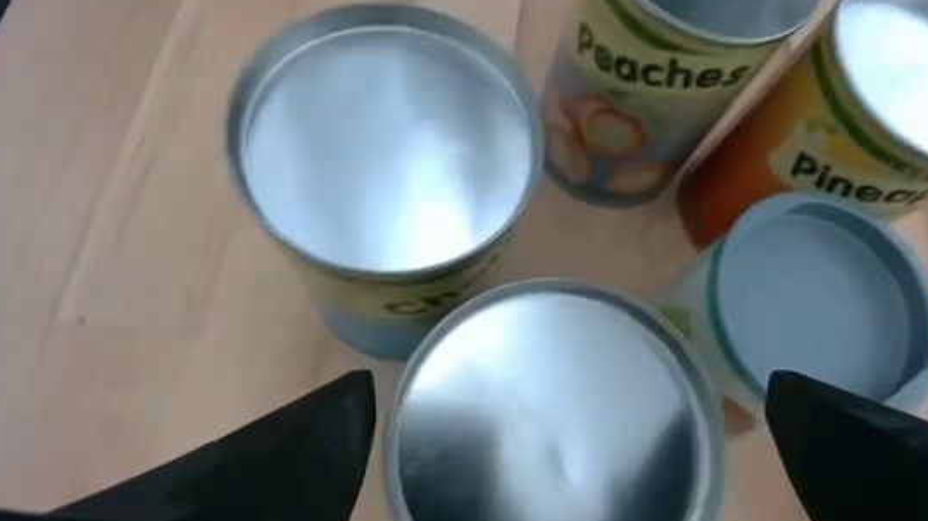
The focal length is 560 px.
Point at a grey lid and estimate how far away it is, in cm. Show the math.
Pixel: (556, 428)
Edge pixels: (387, 441), (720, 441)
Size in pixels = 720 - 387 = 333 px
True size ≈ 6.6 cm
Distance from the camera = focal length * true size / size in pixels = 560 * 6.6 / 333 = 11.1 cm
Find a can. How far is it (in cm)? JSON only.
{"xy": [901, 111], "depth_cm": 14.8}
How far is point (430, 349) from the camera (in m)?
0.11
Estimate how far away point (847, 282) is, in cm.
15.3
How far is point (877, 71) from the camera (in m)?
0.15
